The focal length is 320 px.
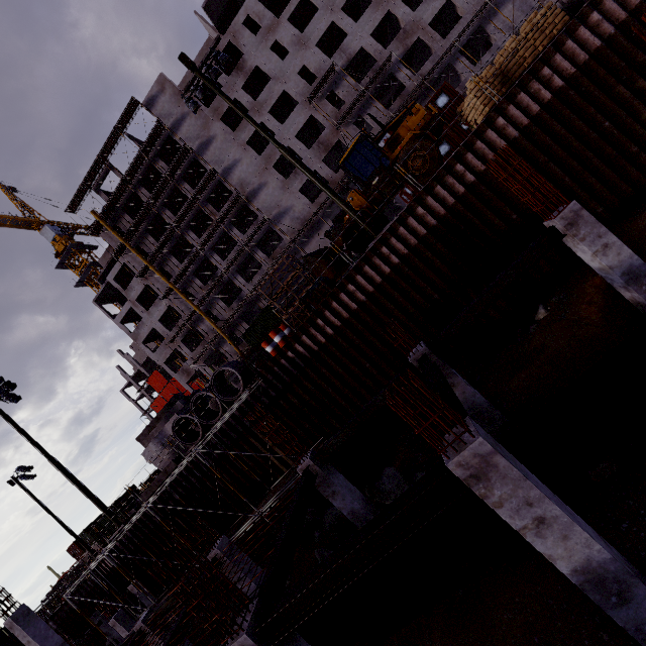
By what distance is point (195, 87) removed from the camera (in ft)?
46.6

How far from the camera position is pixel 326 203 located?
35.8 meters

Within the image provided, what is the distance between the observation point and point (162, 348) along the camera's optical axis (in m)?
42.5

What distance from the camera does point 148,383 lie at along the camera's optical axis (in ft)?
228

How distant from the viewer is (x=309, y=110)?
34812 mm

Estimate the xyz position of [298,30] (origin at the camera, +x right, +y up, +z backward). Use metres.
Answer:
(-2.58, 30.53, -33.75)

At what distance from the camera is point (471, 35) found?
1243 inches

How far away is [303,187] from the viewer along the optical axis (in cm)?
3828

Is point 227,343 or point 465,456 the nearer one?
point 465,456

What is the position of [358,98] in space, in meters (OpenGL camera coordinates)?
(3.67, 22.99, -33.06)

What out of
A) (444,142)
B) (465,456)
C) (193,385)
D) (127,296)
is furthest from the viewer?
(193,385)

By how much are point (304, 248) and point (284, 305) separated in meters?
23.6

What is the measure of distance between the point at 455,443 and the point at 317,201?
35.4 m

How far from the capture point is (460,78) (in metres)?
33.4

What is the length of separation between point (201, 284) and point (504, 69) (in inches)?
1406

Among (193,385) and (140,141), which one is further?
(193,385)

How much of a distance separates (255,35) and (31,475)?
53.1 metres

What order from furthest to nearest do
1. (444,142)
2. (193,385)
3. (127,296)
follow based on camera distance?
(193,385) > (127,296) > (444,142)

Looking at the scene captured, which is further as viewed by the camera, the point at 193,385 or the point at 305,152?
the point at 193,385

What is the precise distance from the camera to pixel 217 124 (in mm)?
36625

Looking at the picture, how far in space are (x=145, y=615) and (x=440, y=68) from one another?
4568cm

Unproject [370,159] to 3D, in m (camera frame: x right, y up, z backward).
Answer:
(5.14, 17.47, -34.62)

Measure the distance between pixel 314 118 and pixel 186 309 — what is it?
27.5 m
